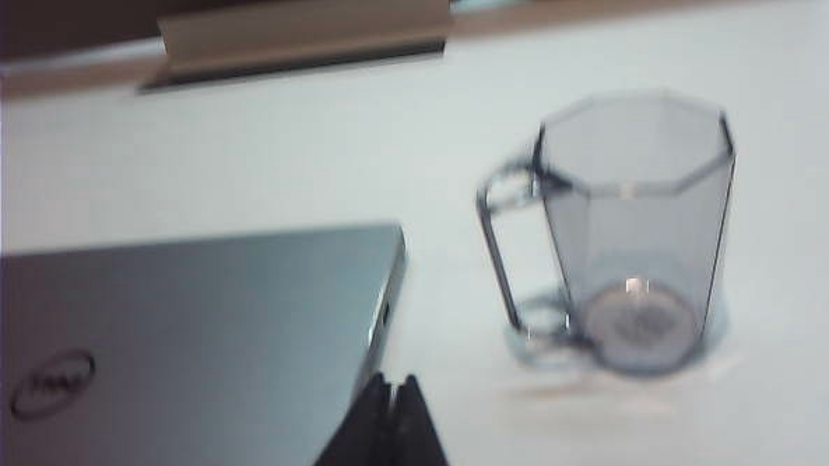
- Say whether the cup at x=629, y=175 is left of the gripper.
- no
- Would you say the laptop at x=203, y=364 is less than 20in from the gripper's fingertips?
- yes
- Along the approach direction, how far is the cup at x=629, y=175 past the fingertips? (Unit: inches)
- roughly 7.7in
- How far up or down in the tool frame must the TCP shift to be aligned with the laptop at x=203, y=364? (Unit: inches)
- down 6.9in
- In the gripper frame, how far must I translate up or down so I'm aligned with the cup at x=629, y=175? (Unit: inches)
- down 3.5in
